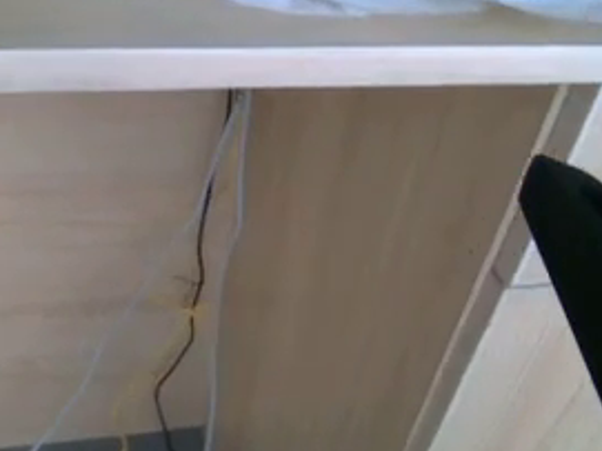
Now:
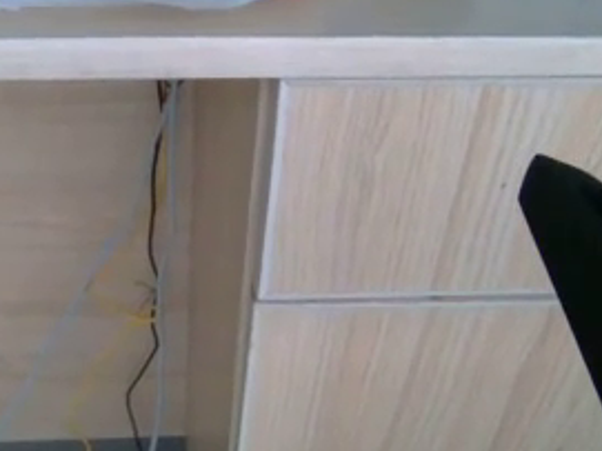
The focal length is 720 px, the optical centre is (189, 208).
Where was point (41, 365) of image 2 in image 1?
[74, 366]
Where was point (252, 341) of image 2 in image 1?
[486, 325]
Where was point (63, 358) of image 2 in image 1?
[97, 358]
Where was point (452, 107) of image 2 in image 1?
out of view
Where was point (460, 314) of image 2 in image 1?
out of view
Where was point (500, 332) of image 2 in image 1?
out of view
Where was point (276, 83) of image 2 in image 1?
[600, 87]
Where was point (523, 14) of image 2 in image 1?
out of view
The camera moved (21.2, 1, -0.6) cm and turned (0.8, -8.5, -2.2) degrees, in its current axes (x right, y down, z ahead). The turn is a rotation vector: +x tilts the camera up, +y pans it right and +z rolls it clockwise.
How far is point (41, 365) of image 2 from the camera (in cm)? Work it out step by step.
In image 1: (74, 366)
Lens distortion: small
Corrected for the turn = (74, 366) rotated by (-0.8, 8.5, 2.2) degrees = (175, 372)
Shift in x = 175 − 41 = 134 px
Pixels from centre = 175 − 189 = -14 px
Depth = (focal length × move right − pixels from centre × move ahead) ÷ shift = (720 × 21.2 − (-14) × (-0.6)) ÷ 134 = (15264 − 8.4) ÷ 134 = 15255.6 ÷ 134 = 113.8 cm
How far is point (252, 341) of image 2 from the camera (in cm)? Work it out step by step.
In image 1: (486, 325)
Lens distortion: small
Corrected for the turn = (486, 325) rotated by (-0.8, 8.5, 2.2) degrees = (616, 359)
Shift in x = 616 − 252 = 364 px
Pixels from centre = 616 − 189 = 427 px
Depth = (focal length × move right − pixels from centre × move ahead) ÷ shift = (720 × 21.2 − 427 × (-0.6)) ÷ 364 = (15264 − (-256.2)) ÷ 364 = 15520.2 ÷ 364 = 42.6 cm
